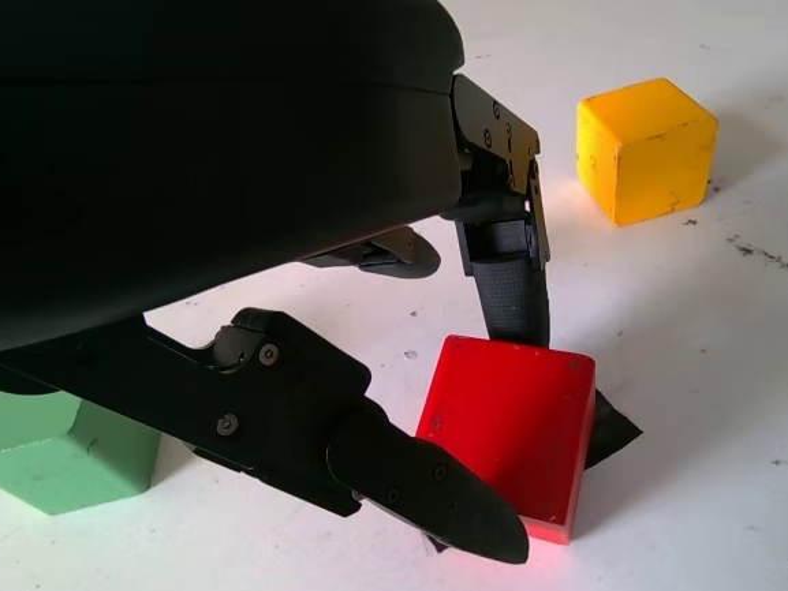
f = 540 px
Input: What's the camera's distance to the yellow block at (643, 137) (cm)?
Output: 19.9 centimeters
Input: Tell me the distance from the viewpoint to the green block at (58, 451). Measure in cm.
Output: 17.7 centimeters
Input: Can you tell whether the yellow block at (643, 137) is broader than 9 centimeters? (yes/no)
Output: no
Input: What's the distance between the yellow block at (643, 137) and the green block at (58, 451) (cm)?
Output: 23.5 centimeters
